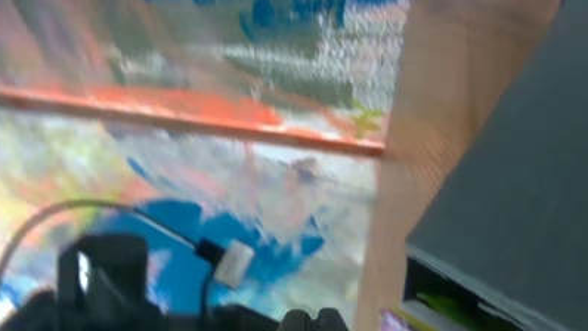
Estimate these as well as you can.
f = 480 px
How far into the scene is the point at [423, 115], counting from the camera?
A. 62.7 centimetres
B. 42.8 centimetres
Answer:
A
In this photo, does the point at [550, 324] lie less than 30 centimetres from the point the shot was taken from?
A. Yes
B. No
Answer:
A
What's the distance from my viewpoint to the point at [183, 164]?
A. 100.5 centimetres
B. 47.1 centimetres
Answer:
A
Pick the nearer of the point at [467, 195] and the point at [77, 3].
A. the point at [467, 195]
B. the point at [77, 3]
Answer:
A
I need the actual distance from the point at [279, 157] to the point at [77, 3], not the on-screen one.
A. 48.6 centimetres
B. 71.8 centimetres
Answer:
A
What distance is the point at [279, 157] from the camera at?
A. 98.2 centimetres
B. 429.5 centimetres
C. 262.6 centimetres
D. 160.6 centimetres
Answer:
A
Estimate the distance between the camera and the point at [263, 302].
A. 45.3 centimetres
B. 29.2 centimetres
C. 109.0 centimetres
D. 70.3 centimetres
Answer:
C
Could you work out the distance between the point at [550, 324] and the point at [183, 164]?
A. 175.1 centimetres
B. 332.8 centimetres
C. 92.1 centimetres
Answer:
C
